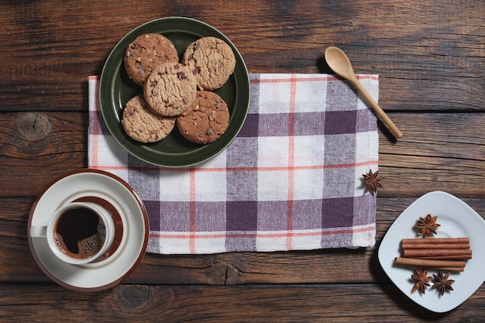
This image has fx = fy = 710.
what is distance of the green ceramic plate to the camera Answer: 83.9 cm.
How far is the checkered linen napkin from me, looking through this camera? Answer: 86.4 cm.
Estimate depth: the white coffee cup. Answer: 80.9 cm.
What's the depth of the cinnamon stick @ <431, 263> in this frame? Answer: 86.7 cm.
